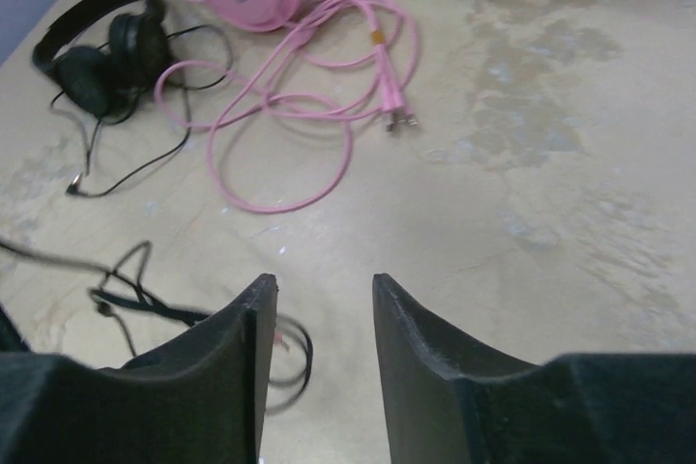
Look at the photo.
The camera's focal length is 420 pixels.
**Question:** Counting pixel columns from the left edge, does the loose-cabled black headphones at <100, 77> come after the middle column?
**Answer:** no

**Question:** If this photo were flipped left-to-right, would the loose-cabled black headphones at <100, 77> appear to the left or right of the pink ear cup at <271, 18>?
**Answer:** right

